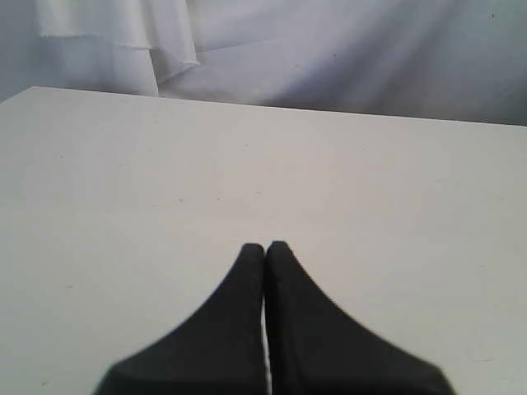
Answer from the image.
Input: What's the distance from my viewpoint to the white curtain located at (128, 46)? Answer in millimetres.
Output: 804 millimeters.
